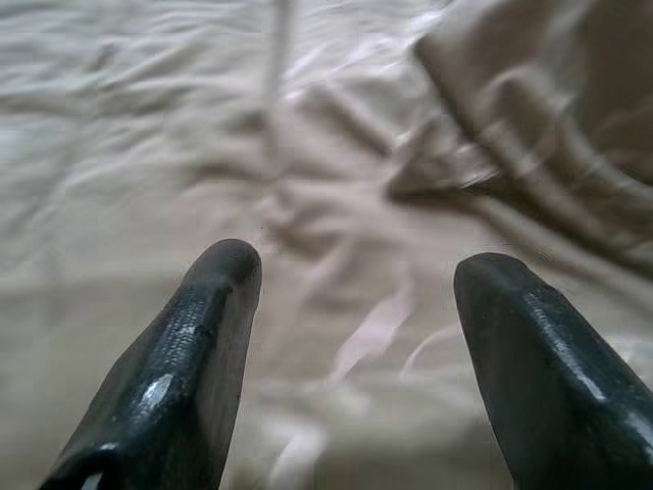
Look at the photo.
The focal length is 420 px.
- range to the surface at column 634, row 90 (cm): 21.1
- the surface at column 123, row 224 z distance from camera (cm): 25.2
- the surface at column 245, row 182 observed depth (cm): 26.4
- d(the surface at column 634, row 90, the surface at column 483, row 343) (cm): 20.6
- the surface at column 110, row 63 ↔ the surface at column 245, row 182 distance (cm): 16.3
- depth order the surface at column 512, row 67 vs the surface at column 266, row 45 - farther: surface at column 266, row 45
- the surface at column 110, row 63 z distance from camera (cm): 31.9
